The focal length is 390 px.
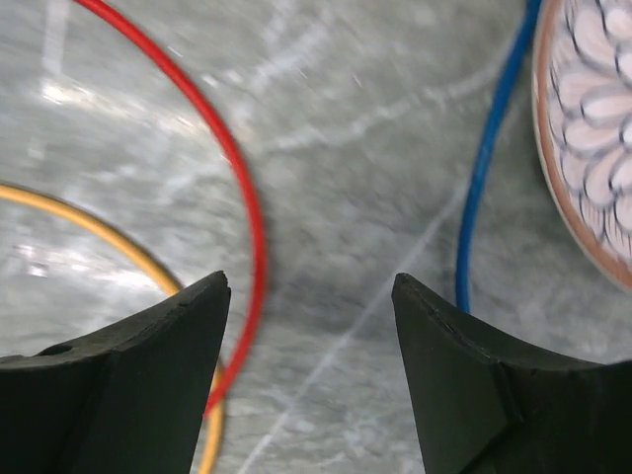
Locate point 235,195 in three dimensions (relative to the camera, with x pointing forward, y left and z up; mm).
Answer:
(183, 41, 19)

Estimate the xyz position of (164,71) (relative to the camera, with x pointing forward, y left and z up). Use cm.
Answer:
(17.1, 7.0, 7.2)

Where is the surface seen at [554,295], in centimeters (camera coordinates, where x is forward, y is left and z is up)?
(20.0, -12.0, -3.1)

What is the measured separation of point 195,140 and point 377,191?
88mm

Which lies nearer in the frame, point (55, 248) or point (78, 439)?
point (78, 439)

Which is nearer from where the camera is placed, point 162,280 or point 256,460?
point 162,280

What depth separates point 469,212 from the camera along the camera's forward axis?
190 mm

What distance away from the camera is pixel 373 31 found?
0.578 ft

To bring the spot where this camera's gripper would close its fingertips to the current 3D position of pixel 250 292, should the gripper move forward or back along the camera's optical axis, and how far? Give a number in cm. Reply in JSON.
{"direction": "forward", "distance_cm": 4.1}

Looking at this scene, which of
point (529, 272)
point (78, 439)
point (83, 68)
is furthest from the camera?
point (529, 272)

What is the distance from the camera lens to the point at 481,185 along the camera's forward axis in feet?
0.618

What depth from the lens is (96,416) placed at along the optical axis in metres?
0.064

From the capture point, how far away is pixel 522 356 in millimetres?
73

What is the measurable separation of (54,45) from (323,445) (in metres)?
0.230

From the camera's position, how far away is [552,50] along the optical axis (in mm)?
153

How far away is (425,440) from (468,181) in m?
0.125

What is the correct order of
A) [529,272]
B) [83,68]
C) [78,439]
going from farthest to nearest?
[529,272], [83,68], [78,439]

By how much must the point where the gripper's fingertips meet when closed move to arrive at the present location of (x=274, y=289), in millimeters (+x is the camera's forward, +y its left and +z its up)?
(41, 19, -8)

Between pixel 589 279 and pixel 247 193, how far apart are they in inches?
7.03

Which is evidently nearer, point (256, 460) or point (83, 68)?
point (83, 68)

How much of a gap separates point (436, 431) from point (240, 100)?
0.152 metres

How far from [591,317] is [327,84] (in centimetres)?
18.1

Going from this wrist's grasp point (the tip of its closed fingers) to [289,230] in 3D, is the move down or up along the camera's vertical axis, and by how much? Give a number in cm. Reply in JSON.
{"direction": "up", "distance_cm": 2.1}

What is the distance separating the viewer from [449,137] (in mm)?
185

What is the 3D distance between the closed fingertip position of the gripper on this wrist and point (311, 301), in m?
0.045

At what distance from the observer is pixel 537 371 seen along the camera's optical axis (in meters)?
0.051

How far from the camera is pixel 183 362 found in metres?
0.102
